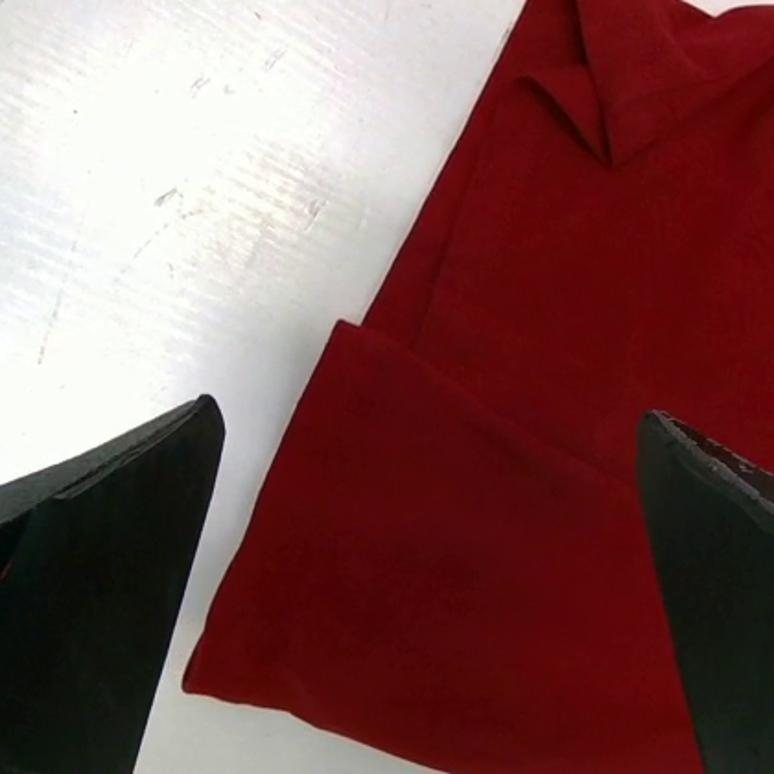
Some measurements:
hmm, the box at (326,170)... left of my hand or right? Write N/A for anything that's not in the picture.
N/A

